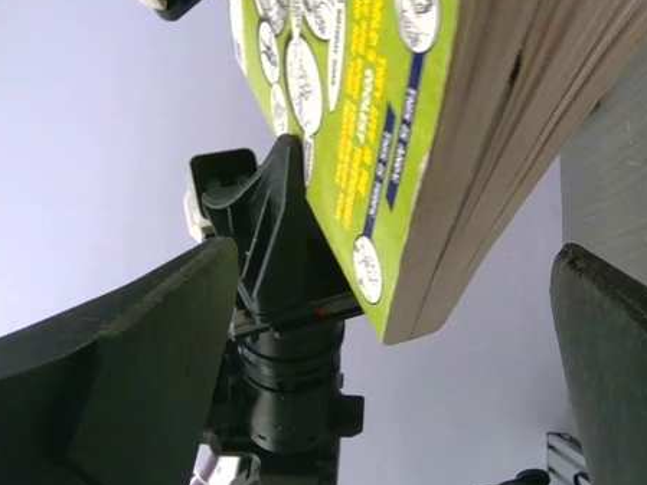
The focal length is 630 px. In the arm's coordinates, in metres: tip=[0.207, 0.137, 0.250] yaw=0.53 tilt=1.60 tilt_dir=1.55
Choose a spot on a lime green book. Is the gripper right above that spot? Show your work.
Lime green book: at (438, 22)
Where the gripper would land: right of the image
Error right in the image ≈ 0.054 m, ignoring height (the point only appears left of the landing spot because of the viewpoint)
Error up in the image ≈ 0.003 m
Image right, in the arm's axes = (cos(yaw), sin(yaw)) = (cos(0.53), sin(0.53)) = (0.863, 0.506)
Image up, in the arm's axes = (-sin(yaw), cos(yaw)) = (-0.506, 0.863)
Move = error right · image right + error up · image up = 0.054 · (0.863, 0.506) + 0.003 · (-0.506, 0.863) = (0.045, 0.030) m
Target = tip + move = (0.207, 0.137) + (0.045, 0.030) = (0.252, 0.167) m
Length of the move = √(0.045² + 0.030²) = 0.054 m
Lined up (within 0.02 m)? 0.054 ≥ 0.02, so no
